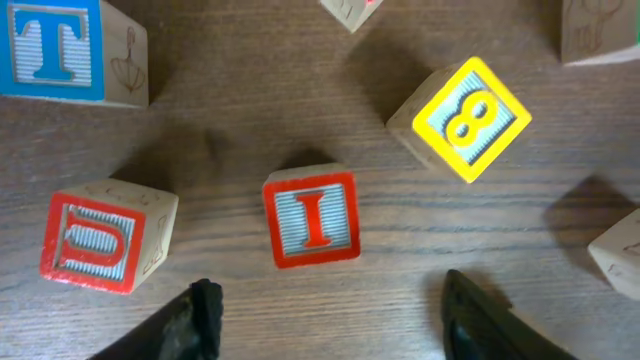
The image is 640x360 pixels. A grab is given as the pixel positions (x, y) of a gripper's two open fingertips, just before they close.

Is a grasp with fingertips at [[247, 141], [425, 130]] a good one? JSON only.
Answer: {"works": false, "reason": "slips"}

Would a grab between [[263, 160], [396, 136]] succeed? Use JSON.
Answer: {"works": false, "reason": "blocked"}

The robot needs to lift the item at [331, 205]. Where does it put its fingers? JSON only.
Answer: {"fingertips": [[245, 215], [376, 195]]}

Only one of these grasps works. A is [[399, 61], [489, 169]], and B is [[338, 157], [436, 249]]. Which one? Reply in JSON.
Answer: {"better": "A", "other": "misses"}

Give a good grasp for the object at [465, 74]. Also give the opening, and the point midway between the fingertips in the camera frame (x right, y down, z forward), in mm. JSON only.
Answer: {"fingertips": [[374, 51], [496, 192]], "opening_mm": 76, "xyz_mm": [47, -22, 128]}

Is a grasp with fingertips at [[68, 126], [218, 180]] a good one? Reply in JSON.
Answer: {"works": false, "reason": "slips"}

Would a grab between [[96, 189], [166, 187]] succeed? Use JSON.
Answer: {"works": false, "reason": "too_narrow"}

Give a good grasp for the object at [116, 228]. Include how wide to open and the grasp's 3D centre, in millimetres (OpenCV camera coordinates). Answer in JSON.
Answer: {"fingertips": [[31, 217], [224, 233]], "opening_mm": 74, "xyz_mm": [-75, 18, 127]}

